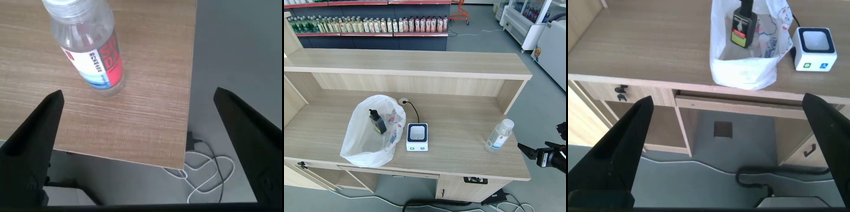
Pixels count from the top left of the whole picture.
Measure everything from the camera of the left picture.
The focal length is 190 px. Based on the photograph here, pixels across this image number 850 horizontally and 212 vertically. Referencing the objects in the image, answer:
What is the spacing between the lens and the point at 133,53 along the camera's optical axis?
1.073ft

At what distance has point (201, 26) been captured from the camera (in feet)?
3.937

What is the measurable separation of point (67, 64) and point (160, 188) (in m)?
0.826

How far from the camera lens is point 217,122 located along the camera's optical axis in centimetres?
105.7

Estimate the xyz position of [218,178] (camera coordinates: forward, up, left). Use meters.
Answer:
(0.984, -0.357, -0.377)

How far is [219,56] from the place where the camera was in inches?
45.53

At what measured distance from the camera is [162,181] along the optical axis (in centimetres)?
96.7

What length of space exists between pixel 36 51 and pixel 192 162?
89.0 cm

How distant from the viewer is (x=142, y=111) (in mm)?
303

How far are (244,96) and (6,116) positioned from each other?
1.122 m

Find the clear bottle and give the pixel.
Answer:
[92, 43]

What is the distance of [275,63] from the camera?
1153mm

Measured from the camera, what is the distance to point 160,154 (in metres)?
0.290

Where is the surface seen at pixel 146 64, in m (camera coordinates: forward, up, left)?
(0.323, 0.068, -0.009)

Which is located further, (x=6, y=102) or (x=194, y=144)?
(x=194, y=144)

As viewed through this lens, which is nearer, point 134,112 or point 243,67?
point 134,112

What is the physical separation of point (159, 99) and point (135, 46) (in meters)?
0.102

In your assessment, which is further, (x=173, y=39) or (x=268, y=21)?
(x=268, y=21)
